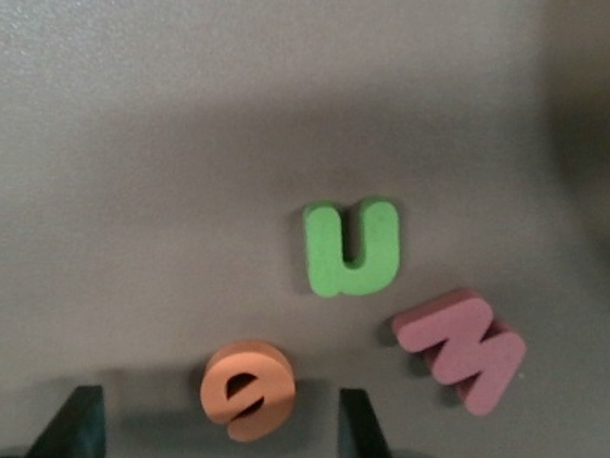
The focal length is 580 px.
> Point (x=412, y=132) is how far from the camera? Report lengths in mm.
148 mm.
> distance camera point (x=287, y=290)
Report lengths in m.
0.157 m.
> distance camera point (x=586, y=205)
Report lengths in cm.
15.6 cm.
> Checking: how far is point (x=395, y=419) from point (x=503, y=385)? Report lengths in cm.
3.1 cm.
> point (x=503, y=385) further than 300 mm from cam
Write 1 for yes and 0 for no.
0
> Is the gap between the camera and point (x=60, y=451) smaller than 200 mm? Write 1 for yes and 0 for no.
1
